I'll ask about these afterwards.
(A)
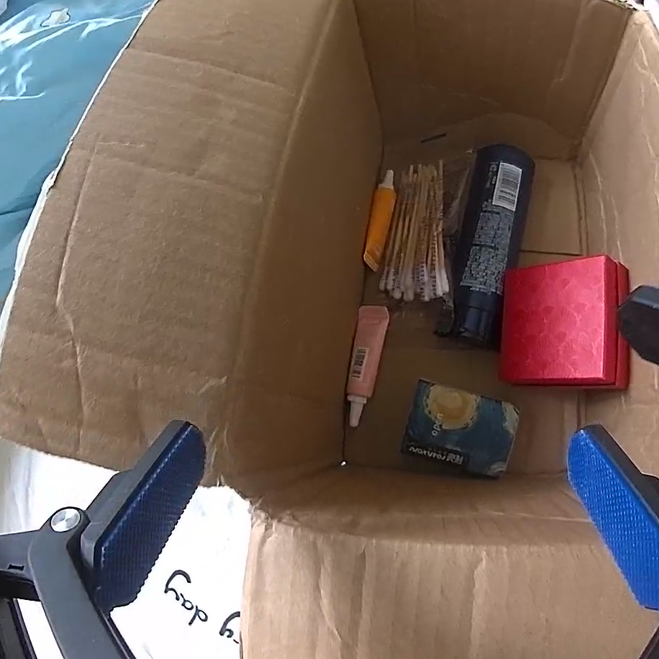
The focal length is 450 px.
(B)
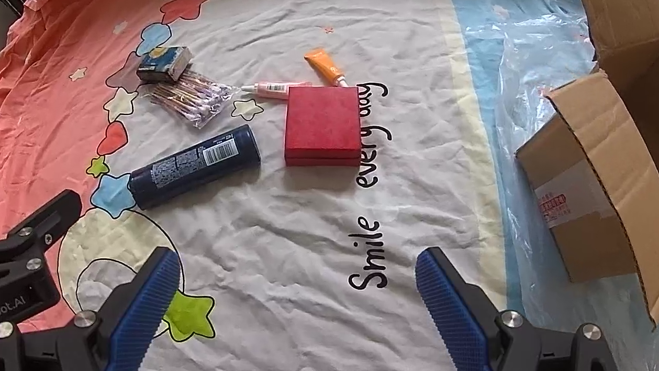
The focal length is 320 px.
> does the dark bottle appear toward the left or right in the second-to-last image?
right
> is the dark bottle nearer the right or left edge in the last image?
left
